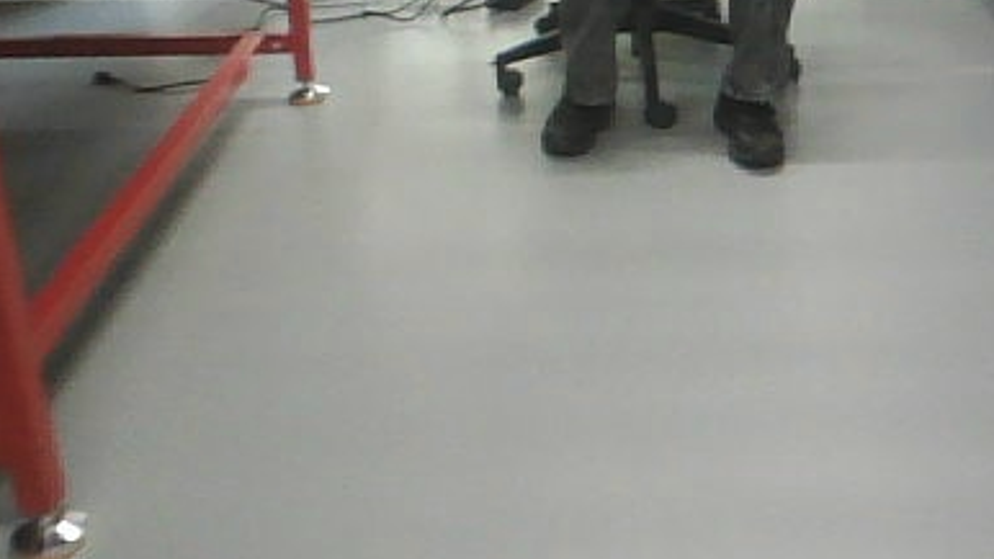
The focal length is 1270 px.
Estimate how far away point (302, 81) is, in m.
2.730
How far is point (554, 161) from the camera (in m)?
2.422
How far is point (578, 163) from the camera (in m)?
2.386
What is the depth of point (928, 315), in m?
1.827
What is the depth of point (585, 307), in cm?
192.4
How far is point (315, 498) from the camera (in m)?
1.487
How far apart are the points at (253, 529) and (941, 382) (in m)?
0.893
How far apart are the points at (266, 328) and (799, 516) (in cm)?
84.6
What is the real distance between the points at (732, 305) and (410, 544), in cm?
64.1
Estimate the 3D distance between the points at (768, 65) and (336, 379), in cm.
99.9
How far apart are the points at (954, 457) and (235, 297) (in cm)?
108.7
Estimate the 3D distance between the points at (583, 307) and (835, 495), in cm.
56.4
